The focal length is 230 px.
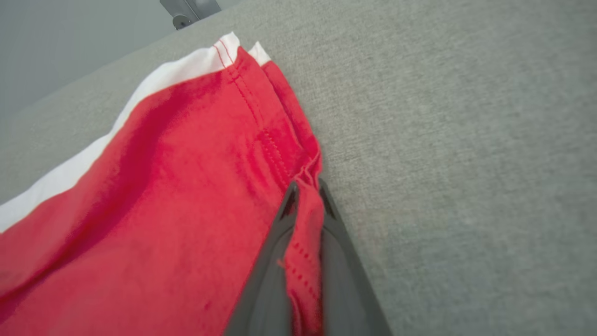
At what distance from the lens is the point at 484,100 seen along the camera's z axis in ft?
0.369

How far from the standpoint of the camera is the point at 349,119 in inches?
4.95

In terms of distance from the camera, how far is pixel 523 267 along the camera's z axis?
0.086 metres

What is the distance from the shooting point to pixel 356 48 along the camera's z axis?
144mm

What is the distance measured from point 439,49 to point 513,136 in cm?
6.2

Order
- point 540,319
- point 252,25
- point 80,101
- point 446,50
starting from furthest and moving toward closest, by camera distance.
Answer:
point 80,101 → point 252,25 → point 446,50 → point 540,319

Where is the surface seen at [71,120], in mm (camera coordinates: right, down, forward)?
(-214, -46, 209)

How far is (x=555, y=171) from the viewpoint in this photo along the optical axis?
0.094 m

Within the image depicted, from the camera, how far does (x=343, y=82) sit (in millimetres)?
136

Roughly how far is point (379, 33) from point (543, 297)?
0.153m

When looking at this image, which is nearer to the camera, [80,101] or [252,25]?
[252,25]

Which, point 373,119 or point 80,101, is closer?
point 373,119

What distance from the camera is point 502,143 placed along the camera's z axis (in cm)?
10.3

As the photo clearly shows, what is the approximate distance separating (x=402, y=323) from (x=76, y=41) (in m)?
0.720

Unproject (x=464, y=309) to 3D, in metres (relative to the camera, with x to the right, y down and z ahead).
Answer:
(0.063, 0.054, 0.085)

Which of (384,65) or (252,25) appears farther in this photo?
(252,25)

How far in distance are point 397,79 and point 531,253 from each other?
0.099m

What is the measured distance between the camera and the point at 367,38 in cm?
14.5

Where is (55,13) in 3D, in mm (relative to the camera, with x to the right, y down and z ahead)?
(-468, -299, 409)

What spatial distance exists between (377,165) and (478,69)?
0.253 ft

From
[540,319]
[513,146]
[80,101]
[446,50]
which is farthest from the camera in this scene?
[80,101]

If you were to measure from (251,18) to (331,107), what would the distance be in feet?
0.401

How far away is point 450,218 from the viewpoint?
0.097 m
